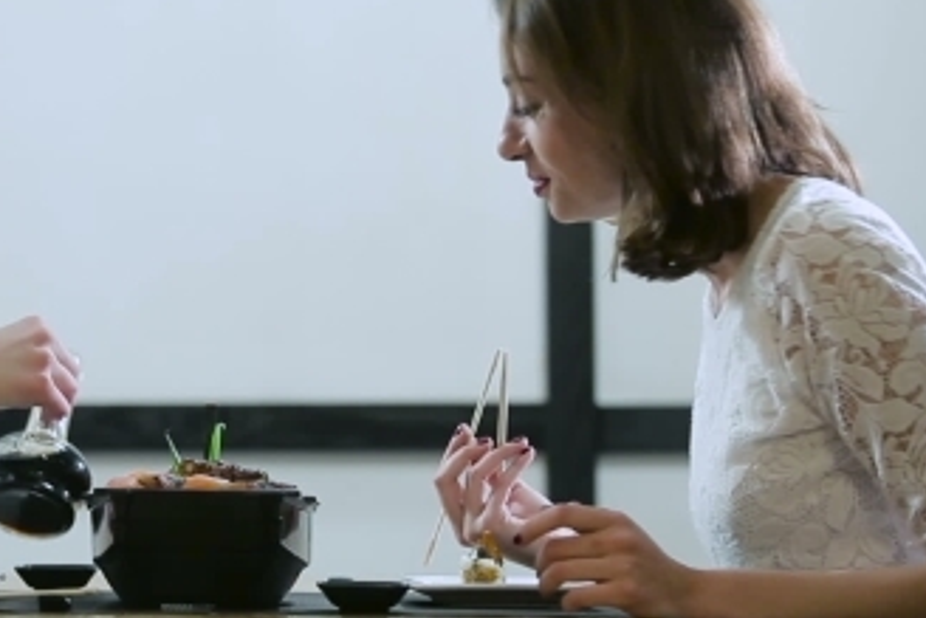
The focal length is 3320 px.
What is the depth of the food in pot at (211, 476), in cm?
286.6
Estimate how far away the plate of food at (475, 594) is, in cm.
279.2
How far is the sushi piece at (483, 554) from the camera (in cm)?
294.9
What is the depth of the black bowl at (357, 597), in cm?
275.1
